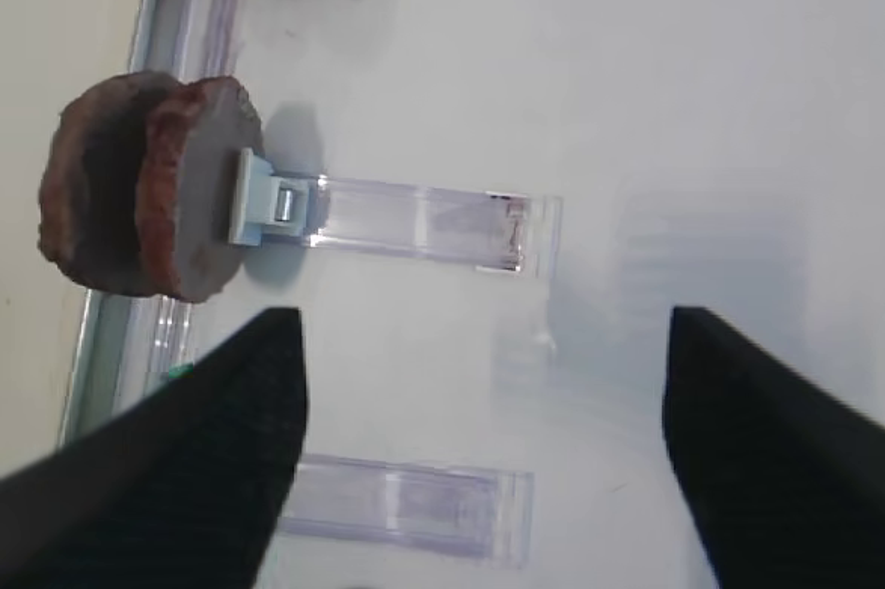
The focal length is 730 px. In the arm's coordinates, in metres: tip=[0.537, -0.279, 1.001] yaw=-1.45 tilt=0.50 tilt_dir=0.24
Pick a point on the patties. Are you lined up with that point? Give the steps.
Patties: at (151, 186)
Going straight down, the gripper lands at: (511, 312)
Error right in the picture ≈ -0.119 m
Error up in the picture ≈ 0.045 m
Picture right, in the arm's axes = (cos(yaw), sin(yaw)) = (cos(-1.45), sin(-1.45)) = (0.121, -0.993)
Picture up, in the arm's axes = (-sin(yaw), cos(yaw)) = (0.993, 0.121)
Move = error right · picture right + error up · picture up = -0.119 · (0.121, -0.993) + 0.045 · (0.993, 0.121) = (0.030, 0.124) m
Target = tip + move = (0.537, -0.279) + (0.030, 0.124) = (0.567, -0.155) m
Length of the move = √(0.030² + 0.124²) = 0.128 m
Lined up (within 0.02 m)? 0.128 ≥ 0.02, so no
